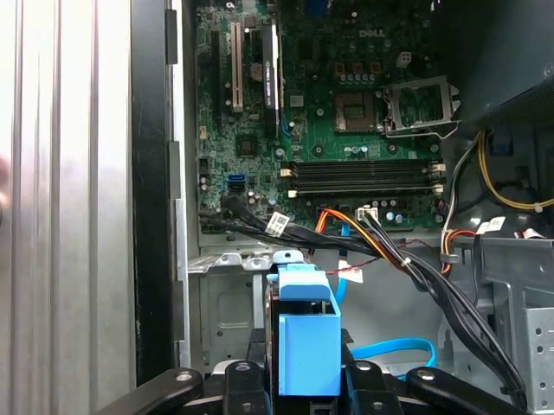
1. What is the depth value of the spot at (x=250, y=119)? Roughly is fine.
35 centimeters
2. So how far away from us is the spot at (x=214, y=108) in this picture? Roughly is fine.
35 centimeters
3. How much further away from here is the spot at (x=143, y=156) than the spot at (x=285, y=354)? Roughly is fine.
7 centimeters
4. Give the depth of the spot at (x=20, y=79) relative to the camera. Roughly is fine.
37 centimeters
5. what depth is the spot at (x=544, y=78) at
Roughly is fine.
23 centimeters
